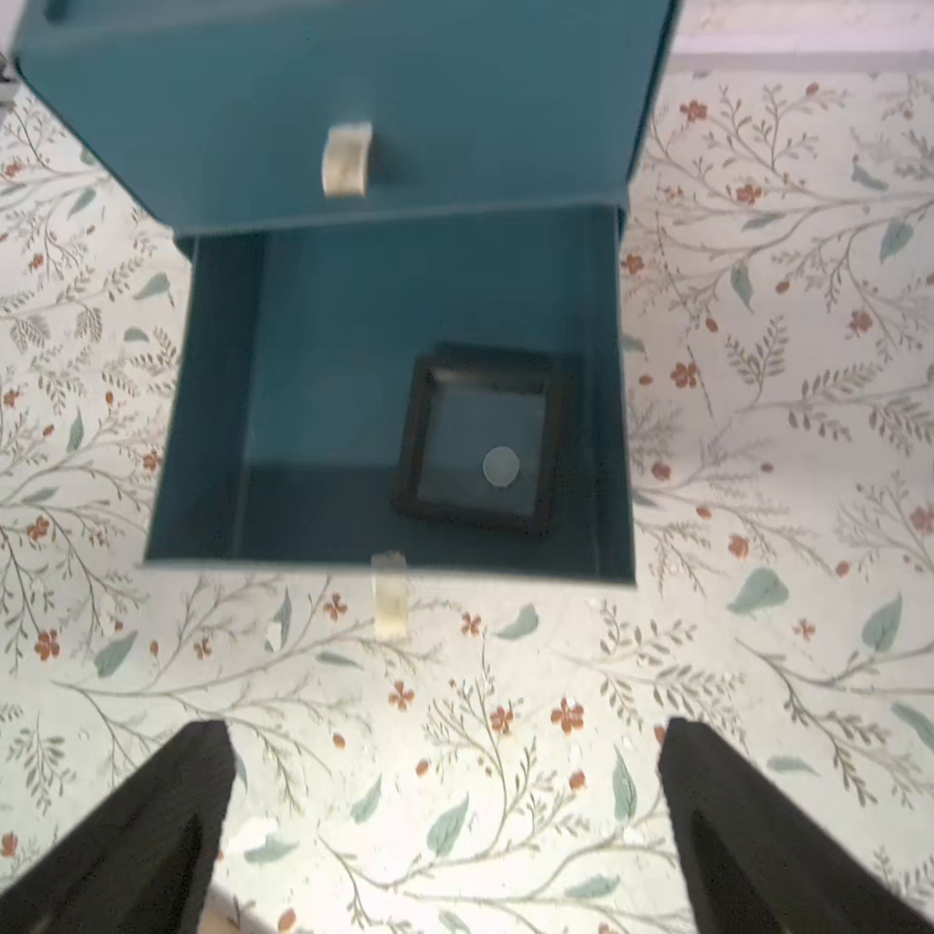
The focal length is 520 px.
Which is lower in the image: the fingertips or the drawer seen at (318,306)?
The fingertips.
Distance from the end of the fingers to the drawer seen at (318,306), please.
About 23.6 cm.
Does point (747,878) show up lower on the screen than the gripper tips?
Yes.
